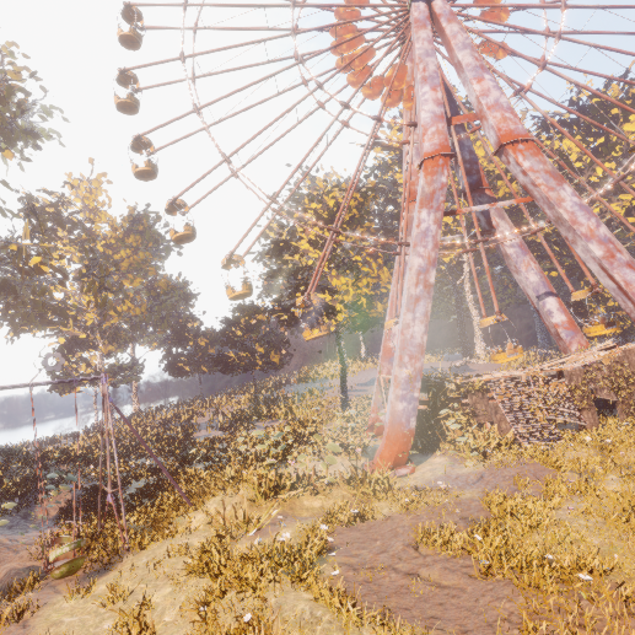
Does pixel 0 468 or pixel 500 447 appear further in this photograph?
pixel 0 468

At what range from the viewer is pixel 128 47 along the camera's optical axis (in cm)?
2788

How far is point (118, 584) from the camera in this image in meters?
11.4

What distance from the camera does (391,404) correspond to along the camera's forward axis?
19.1 meters

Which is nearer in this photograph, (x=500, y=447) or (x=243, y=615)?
(x=243, y=615)

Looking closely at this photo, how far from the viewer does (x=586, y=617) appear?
7252mm

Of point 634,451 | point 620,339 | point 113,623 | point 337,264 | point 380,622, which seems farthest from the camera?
point 620,339

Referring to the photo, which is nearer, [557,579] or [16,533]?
[557,579]

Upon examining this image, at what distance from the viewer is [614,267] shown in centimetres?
1972

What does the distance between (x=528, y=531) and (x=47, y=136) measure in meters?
41.5

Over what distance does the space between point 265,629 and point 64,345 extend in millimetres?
50362

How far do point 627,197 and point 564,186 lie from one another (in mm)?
23357

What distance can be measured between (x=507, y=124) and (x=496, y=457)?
17.2 metres

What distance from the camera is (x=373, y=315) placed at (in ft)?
112

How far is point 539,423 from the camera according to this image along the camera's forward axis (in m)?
19.3

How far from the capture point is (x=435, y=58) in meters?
23.2

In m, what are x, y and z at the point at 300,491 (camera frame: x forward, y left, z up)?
(15.81, 0.74, -6.78)

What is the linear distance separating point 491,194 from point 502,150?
227 inches

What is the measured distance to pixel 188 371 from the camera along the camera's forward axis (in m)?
49.6

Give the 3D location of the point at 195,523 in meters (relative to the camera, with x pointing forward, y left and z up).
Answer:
(15.14, 4.68, -7.79)

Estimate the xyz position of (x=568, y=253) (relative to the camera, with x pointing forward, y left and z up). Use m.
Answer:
(46.08, -28.18, 7.39)

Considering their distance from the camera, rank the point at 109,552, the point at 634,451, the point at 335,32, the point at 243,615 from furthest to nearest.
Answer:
the point at 335,32 → the point at 634,451 → the point at 109,552 → the point at 243,615

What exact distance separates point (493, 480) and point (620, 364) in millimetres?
11176
